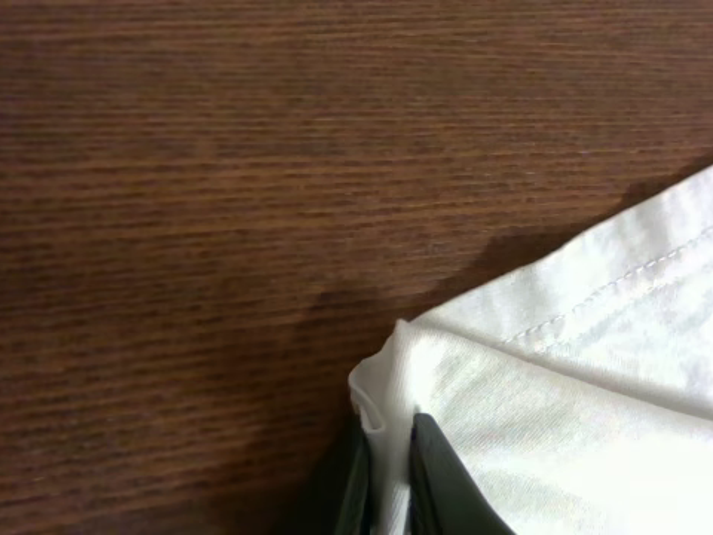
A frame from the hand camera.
Question: Depth estimate for point column 597, row 226, please.
A: 7.7 inches
B: 4.5 inches
Answer: B: 4.5 inches

Question: Depth estimate for point column 652, row 75, please.
A: 1.8 inches
B: 7.7 inches
C: 4.8 inches
D: 2.9 inches
Answer: C: 4.8 inches

Question: Depth estimate for point column 137, row 349, please.
A: 2.4 inches
B: 1.0 inches
C: 1.6 inches
D: 3.8 inches
Answer: D: 3.8 inches

Question: Depth estimate for point column 61, row 326, please.
A: 3.7 inches
B: 2.1 inches
C: 0.7 inches
D: 1.2 inches
Answer: A: 3.7 inches

Question: Depth estimate for point column 507, row 85, please.
A: 4.5 inches
B: 7.3 inches
C: 12.0 inches
Answer: A: 4.5 inches

Question: Depth estimate for point column 351, row 349, please.
A: 2.8 inches
B: 4.1 inches
C: 2.0 inches
Answer: B: 4.1 inches

Question: Give the 3D distance separating point column 137, row 349 and point column 597, row 226.
A: 4.2 inches
B: 2.9 inches
C: 6.0 inches
D: 2.0 inches
Answer: A: 4.2 inches

